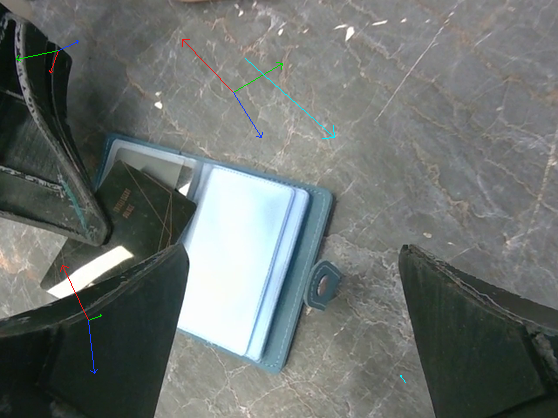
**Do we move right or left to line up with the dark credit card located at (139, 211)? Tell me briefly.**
Confirmed: left.

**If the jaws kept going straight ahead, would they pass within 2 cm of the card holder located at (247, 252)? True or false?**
False.

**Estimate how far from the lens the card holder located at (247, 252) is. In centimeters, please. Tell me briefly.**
20.7 cm from the camera.

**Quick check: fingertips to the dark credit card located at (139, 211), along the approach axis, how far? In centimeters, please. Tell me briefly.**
Still 5.4 cm.

